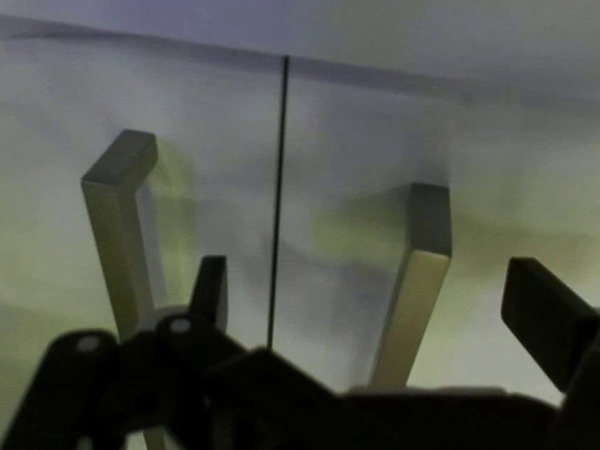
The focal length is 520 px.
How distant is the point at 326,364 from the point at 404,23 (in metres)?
0.167

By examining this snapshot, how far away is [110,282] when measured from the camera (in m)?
0.189

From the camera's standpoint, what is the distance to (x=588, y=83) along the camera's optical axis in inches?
4.97

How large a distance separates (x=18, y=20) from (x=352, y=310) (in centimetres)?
16.3

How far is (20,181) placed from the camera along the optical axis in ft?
0.691

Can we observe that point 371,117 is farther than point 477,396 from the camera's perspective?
Yes

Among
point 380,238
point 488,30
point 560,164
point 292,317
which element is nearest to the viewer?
point 488,30

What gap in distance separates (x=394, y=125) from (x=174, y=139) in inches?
2.99

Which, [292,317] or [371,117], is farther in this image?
[292,317]

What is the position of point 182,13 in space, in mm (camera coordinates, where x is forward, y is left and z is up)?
(131, 31, 55)

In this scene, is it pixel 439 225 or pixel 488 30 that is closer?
pixel 488 30

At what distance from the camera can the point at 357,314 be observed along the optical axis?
8.61 inches

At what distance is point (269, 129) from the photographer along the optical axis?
170 millimetres

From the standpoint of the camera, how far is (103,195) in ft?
0.540

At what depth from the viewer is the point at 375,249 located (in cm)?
19.4

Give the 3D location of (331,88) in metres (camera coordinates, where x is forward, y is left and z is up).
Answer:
(0.156, -0.009, 0.041)

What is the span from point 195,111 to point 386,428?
0.409ft

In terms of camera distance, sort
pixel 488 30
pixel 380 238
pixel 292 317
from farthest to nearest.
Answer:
pixel 292 317
pixel 380 238
pixel 488 30

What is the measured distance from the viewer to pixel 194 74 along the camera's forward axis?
0.533ft

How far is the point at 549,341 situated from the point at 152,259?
151mm

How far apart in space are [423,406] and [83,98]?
0.490ft

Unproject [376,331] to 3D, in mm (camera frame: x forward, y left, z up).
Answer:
(222, -32, -45)

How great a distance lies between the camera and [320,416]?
0.268 feet
